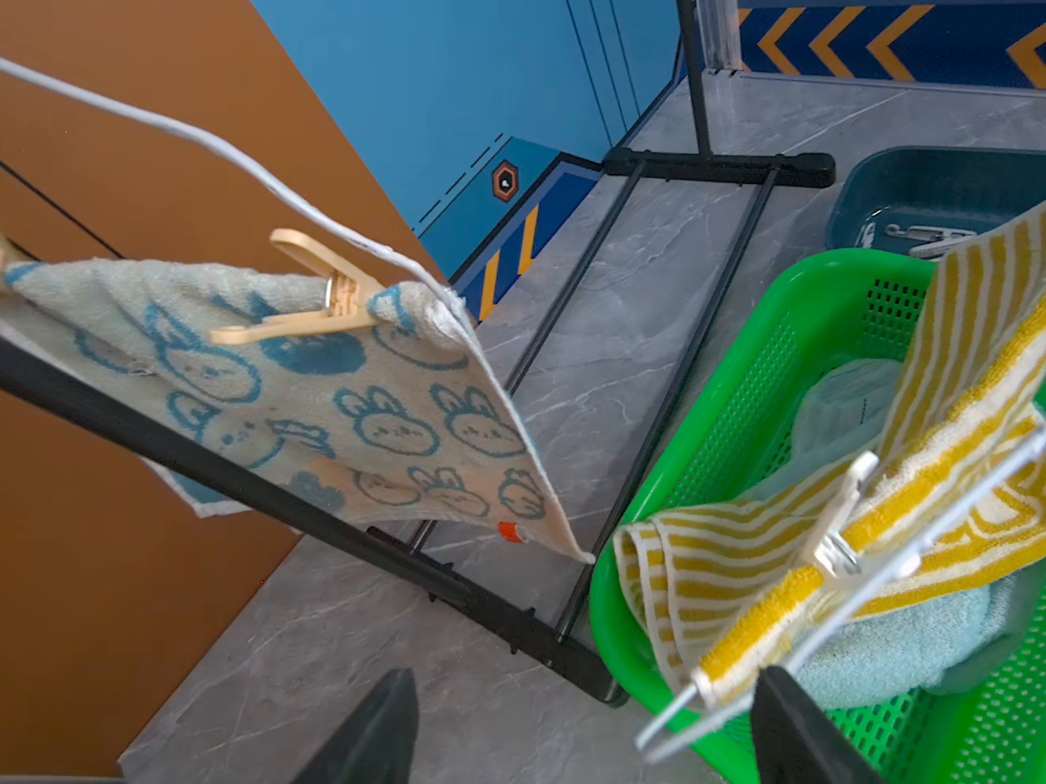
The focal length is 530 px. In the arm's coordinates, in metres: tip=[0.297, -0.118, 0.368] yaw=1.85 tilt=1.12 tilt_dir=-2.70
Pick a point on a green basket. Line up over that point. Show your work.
Green basket: at (982, 754)
Where the gripper would land: (740, 765)
Error right in the image ≈ 0.132 m
Error up in the image ≈ 0.005 m
Image right, in the arm's axes = (cos(yaw), sin(yaw)) = (cos(1.85), sin(1.85)) = (-0.276, 0.961)
Image up, in the arm's axes = (-sin(yaw), cos(yaw)) = (-0.961, -0.276)
Move = error right · image right + error up · image up = 0.132 · (-0.276, 0.961) + 0.005 · (-0.961, -0.276) = (-0.041, 0.125) m
New position = tip + move = (0.297, -0.118) + (-0.041, 0.125) = (0.256, 0.007) m
Distance to move = √((-0.041)² + 0.125²) = 0.132 m
Lined up before the move (within 0.02 m)? 0.132 ≥ 0.02, so no
